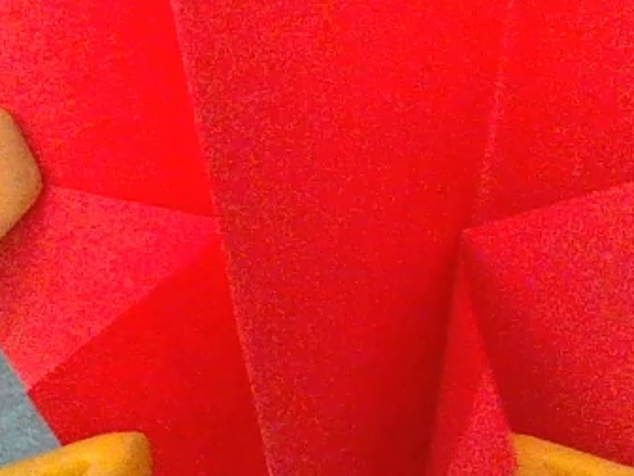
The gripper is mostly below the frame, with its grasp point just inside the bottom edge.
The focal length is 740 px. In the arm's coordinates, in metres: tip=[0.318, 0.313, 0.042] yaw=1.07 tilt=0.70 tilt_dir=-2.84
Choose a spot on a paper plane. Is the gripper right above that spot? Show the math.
Paper plane: pixel (421, 29)
Where the gripper would land: (343, 454)
Gap right in the image ≈ 0.013 m
Gap up in the image ≈ 0.055 m
Image right, in the arm's axes = (cos(yaw), sin(yaw)) = (cos(1.07), sin(1.07)) = (0.480, 0.877)
Image up, in the arm's axes = (-sin(yaw), cos(yaw)) = (-0.877, 0.480)
Move = gap right * image right + gap up * image up = 0.013 * (0.480, 0.877) + 0.055 * (-0.877, 0.480) = (-0.042, 0.038) m
Target = tip + move = (0.318, 0.313) + (-0.042, 0.038) = (0.276, 0.351) m
Length of the move = sqrt((-0.042)^2 + 0.038^2) = 0.057 m
Lined up (within 0.02 m)? 0.057 >= 0.02, so no
